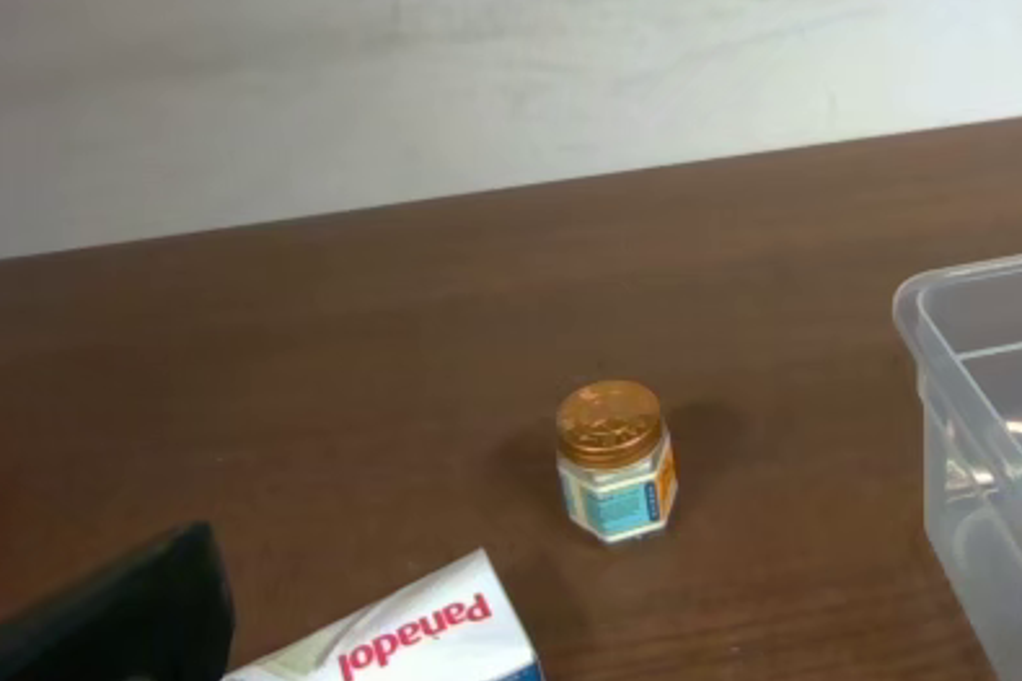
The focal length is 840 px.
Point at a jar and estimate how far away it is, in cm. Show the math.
Position in the image: (619, 482)
Opposite edges: (602, 381), (628, 540)
Apparent span = √((628 − 602)² + (540 − 381)²) = 161 px
Physical span ≈ 6.1 cm
Distance from the camera = focal length × physical span ÷ apparent span = 840 × 6.1 ÷ 161 = 31.8 cm
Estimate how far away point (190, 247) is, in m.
0.630
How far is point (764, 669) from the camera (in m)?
0.268
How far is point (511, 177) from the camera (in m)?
0.645
